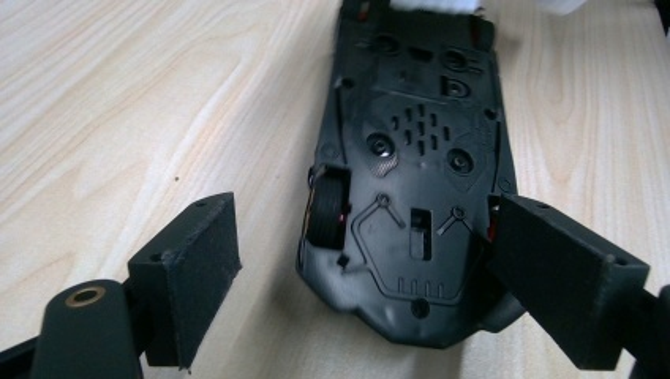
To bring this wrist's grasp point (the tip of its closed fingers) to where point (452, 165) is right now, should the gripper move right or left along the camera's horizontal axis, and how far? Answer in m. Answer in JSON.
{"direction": "right", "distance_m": 0.024}

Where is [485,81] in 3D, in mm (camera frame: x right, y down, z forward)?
(51, -37, 117)

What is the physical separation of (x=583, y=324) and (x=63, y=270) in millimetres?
146

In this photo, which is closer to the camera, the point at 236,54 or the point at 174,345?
the point at 174,345

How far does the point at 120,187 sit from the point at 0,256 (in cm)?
4.2

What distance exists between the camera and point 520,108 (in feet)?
0.559

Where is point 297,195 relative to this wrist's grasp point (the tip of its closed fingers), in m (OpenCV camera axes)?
(-0.024, -0.005, 0.022)

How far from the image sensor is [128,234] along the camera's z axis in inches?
4.80

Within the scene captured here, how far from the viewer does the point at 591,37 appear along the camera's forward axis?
0.208m

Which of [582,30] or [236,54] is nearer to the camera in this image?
[236,54]

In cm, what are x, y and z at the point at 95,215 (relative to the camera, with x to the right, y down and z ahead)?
(-8.8, 0.9, 12.5)

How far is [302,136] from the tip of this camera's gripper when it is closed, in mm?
54

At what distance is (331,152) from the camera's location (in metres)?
0.095

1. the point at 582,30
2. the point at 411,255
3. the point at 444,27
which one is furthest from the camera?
the point at 582,30

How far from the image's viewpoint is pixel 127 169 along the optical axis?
0.135m

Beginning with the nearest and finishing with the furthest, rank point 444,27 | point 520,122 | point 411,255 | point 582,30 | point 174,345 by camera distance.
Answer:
point 174,345 → point 411,255 → point 444,27 → point 520,122 → point 582,30

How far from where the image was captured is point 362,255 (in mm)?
86

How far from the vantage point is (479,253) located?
0.090m

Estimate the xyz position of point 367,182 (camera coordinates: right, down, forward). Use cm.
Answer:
(0.9, -0.2, 9.3)

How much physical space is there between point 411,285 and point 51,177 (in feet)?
0.458

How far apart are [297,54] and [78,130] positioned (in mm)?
106

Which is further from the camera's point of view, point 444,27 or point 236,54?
point 236,54

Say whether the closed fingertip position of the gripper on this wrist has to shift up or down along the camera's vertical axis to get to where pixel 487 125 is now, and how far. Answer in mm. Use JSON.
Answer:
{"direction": "up", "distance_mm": 27}

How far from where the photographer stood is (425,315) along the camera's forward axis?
0.085 m

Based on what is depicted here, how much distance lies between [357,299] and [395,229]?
2.0 centimetres

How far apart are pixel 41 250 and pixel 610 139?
0.243m

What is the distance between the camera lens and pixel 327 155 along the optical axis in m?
0.094
